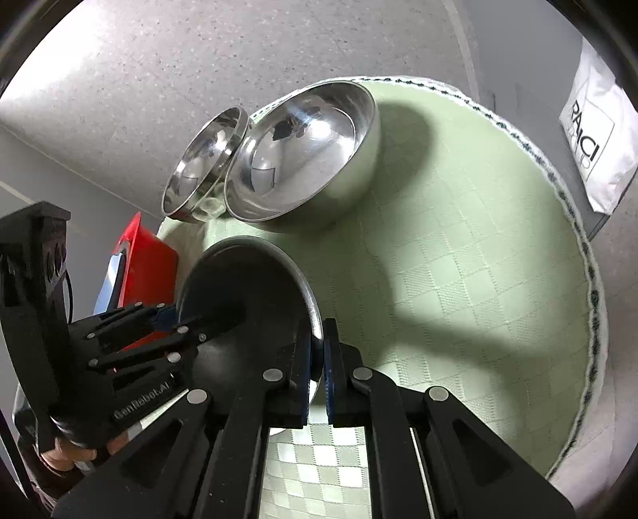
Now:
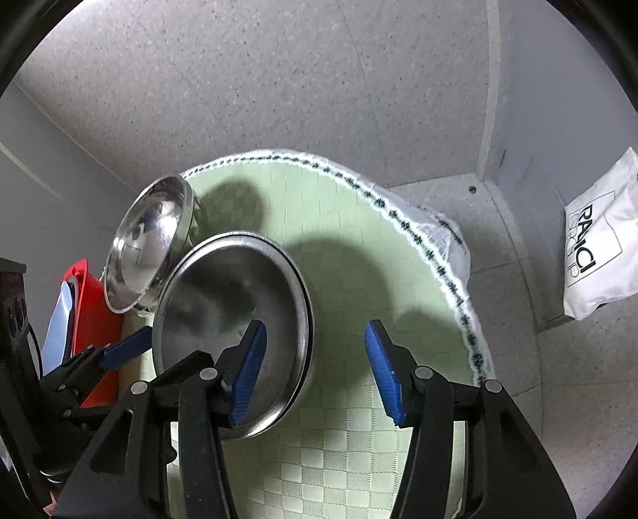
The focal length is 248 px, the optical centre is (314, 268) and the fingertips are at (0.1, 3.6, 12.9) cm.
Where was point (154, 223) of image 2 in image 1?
[210, 147]
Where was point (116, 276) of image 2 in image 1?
[176, 192]
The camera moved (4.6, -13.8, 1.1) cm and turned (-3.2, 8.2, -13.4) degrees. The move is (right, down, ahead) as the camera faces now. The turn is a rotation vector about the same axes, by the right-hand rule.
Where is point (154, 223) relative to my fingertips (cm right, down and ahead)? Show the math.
Match in image 1: (210, 147)
Lens distortion: too large to triangulate
Estimated depth ≈ 21.9 cm
Right of the camera ≈ -16.8 cm
Down from the camera ≈ -4.7 cm
From the fingertips = (right, down, depth) - fingertips = (-16.8, -4.7, 21.9) - (0.1, 3.6, 12.9) = (-16.9, -8.3, 9.0) cm
Between the fingers? no
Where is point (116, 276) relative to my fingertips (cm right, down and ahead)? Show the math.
Match in image 1: (176, 192)
Lens distortion: too large to triangulate
Estimated depth ≈ 19.7 cm
Right of the camera ≈ -20.7 cm
Down from the camera ≈ 0.9 cm
From the fingertips = (right, down, depth) - fingertips = (-20.7, 0.9, 19.7) - (0.1, 3.6, 12.9) = (-20.8, -2.7, 6.8) cm
Between the fingers? no
